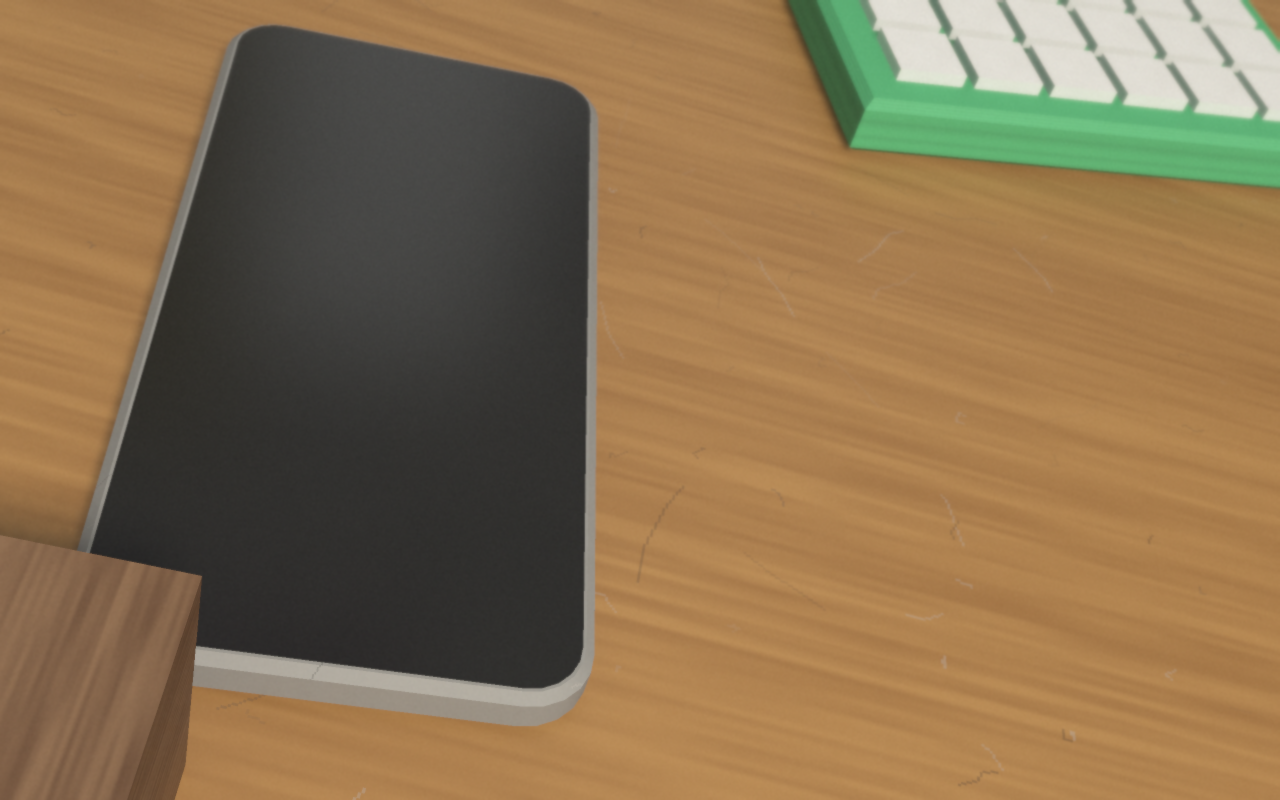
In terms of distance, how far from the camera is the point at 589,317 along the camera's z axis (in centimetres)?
28.3

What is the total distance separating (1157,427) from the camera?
1.029ft

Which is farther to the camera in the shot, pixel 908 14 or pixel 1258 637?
pixel 908 14

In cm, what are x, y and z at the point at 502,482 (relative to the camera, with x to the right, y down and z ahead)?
(-2.1, 1.3, 25.2)

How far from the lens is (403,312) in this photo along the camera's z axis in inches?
10.73

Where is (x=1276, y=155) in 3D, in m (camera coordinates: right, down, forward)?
(0.148, -0.057, 0.377)

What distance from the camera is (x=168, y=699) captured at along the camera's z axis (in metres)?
0.181

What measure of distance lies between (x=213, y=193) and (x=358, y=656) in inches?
3.90

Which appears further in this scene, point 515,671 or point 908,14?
point 908,14

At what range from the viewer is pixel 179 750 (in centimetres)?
20.3

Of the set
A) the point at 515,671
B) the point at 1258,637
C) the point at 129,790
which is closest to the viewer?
the point at 129,790

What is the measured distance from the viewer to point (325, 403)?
0.254 m

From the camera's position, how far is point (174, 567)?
22.6 centimetres

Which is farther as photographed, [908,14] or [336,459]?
[908,14]

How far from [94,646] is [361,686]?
5.2 centimetres

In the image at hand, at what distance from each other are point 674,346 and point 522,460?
0.167 feet

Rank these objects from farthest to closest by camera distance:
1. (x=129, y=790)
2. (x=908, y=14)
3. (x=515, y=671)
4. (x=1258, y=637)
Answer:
(x=908, y=14) > (x=1258, y=637) > (x=515, y=671) > (x=129, y=790)

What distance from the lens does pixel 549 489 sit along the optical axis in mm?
253

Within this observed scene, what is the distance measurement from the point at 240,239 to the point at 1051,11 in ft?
0.690

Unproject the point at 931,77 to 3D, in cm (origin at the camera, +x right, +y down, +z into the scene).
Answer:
(6.4, -7.1, 35.4)

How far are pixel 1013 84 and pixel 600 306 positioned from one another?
121mm

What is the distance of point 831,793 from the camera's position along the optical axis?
23.6 centimetres

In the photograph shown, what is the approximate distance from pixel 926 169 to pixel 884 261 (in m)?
0.038
